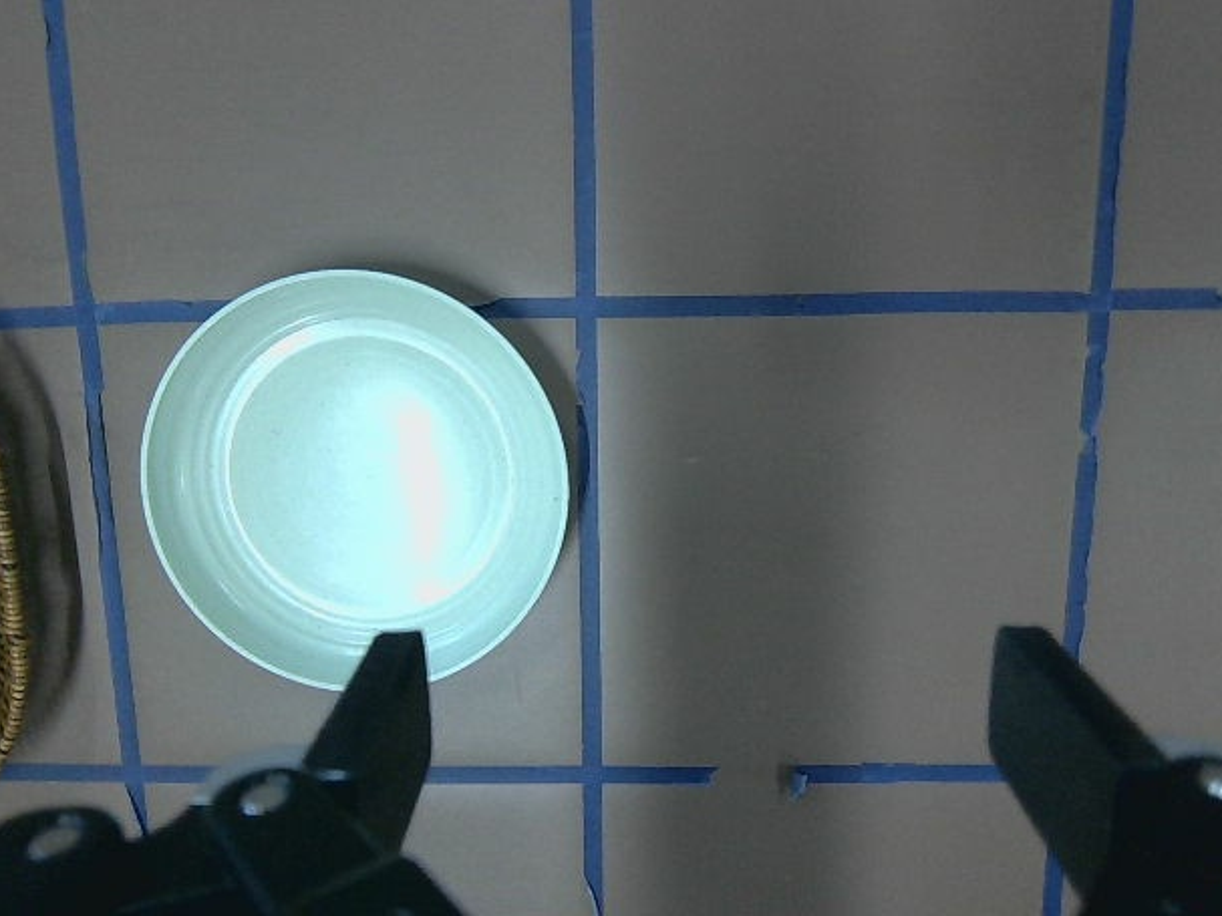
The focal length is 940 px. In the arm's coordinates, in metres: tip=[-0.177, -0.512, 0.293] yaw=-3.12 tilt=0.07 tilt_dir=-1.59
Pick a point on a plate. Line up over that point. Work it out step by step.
Plate: at (353, 451)
Spot straight below the gripper: (677, 424)
Offset right in the picture ≈ -0.154 m
Offset up in the picture ≈ -0.010 m
Picture right, in the arm's axes = (cos(yaw), sin(yaw)) = (cos(-3.12), sin(-3.12)) = (-1.000, -0.022)
Picture up, in the arm's axes = (-sin(yaw), cos(yaw)) = (0.022, -1.000)
Move = offset right · picture right + offset up · picture up = -0.154 · (-1.000, -0.022) + (-0.010) · (0.022, -1.000) = (0.154, 0.013) m
Target = tip + move = (-0.177, -0.512) + (0.154, 0.013) = (-0.023, -0.499) m
Length of the move = √(0.154² + 0.013²) = 0.155 m
Lined up before the move (within 0.02 m)? 0.155 ≥ 0.02, so no
